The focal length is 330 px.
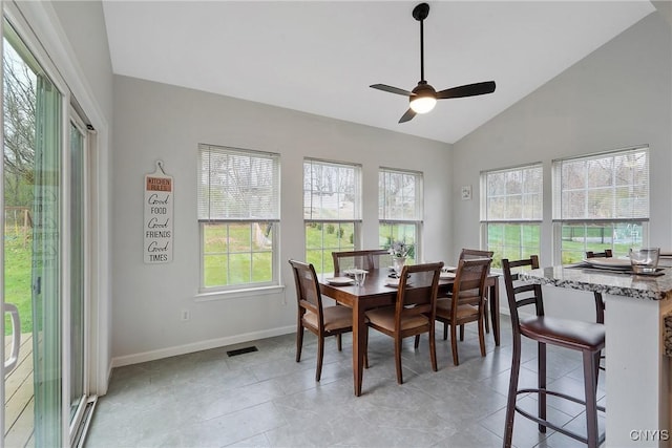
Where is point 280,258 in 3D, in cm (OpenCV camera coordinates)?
(-62, 39, 371)

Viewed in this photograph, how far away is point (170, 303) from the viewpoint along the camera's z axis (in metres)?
3.13

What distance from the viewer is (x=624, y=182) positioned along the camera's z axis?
11.2 feet

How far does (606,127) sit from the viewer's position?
3469mm

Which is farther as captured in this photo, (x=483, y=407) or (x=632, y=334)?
(x=483, y=407)

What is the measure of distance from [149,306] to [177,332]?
0.36 metres

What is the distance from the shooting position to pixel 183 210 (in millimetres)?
3180

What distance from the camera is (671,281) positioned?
3.91ft

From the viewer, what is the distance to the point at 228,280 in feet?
11.4

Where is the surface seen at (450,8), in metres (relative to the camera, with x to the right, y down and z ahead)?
(0.93, -1.74, 2.67)

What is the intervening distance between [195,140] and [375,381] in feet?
9.02

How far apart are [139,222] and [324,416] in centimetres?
228

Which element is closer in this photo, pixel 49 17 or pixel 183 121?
pixel 49 17

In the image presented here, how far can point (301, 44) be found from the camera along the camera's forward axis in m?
2.87

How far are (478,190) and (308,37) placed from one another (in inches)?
126

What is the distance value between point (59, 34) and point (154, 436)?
2135mm

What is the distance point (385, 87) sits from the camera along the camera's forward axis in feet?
8.14

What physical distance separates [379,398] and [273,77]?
297cm

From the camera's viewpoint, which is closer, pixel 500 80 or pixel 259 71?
pixel 259 71

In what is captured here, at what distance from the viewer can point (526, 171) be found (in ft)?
14.0

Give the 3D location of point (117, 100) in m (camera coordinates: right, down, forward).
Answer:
(-1.92, -1.09, 2.88)

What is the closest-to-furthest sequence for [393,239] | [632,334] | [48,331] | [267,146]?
1. [632,334]
2. [48,331]
3. [267,146]
4. [393,239]

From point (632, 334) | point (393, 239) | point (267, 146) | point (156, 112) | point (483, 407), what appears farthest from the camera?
point (393, 239)
